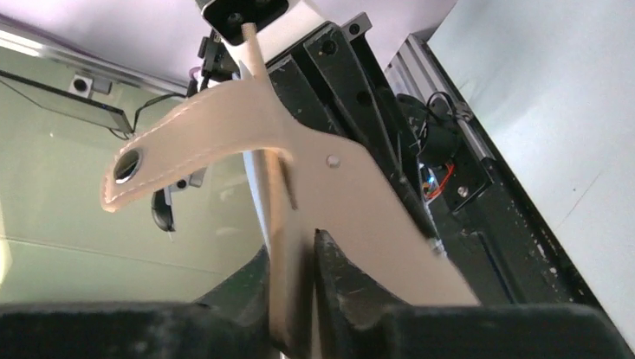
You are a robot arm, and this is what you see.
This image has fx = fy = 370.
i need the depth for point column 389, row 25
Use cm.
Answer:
75.7 centimetres, roughly.
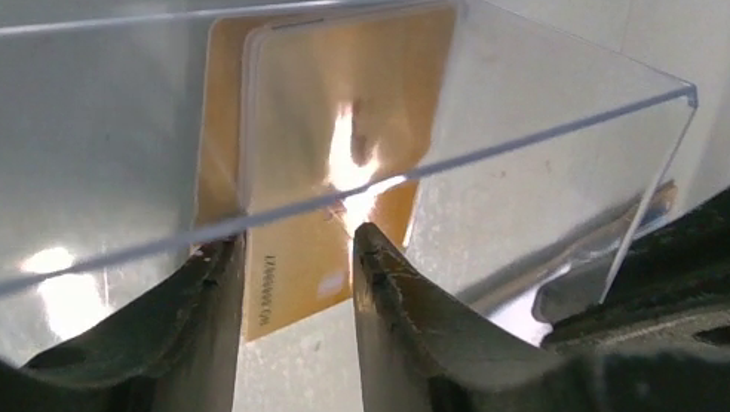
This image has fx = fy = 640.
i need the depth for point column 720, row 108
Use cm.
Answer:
31.3 centimetres, roughly.
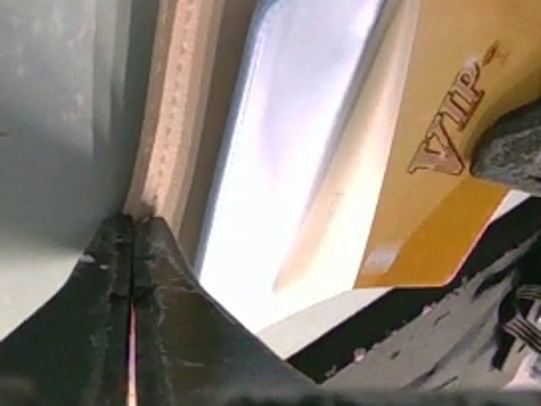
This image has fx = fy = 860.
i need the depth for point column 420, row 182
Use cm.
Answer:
19.7 centimetres, roughly.
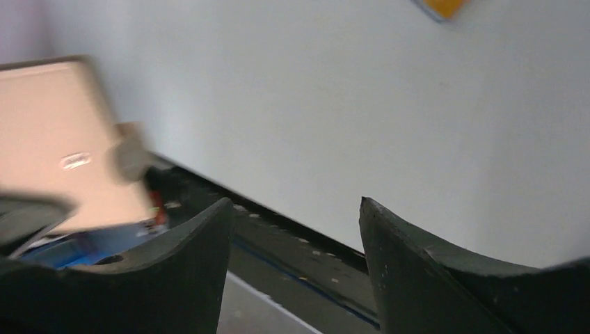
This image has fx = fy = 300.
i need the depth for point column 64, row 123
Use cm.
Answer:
15.6 centimetres, roughly.
